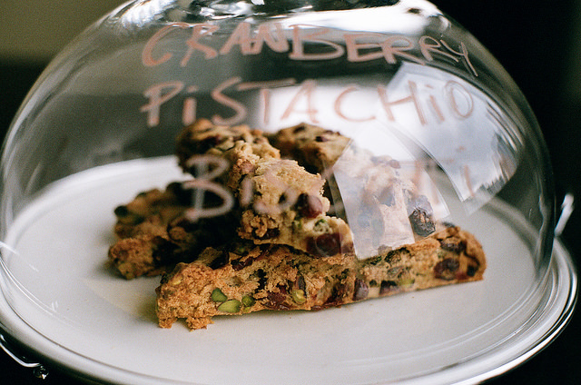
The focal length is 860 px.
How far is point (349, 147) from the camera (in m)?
0.354
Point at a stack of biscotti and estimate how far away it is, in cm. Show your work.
Position in the image: (278, 231)
Edge pixels: (117, 223), (479, 245)
Span in the image = sqrt((479 - 117)^2 + (245 - 223)^2) = 363 px
True span ≈ 14.6 cm
Distance from the camera = focal length * true span / span in the image = 860 * 14.6 / 363 = 34.6 cm
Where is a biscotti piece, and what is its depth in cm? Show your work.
Position in the image: (309, 279)
Edge pixels: (156, 292), (483, 257)
Span in the image = sqrt((483 - 156)^2 + (292 - 257)^2) = 329 px
True span ≈ 13.2 cm
Distance from the camera = focal length * true span / span in the image = 860 * 13.2 / 329 = 34.5 cm
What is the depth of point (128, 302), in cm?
35.2
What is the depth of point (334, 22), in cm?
36.2
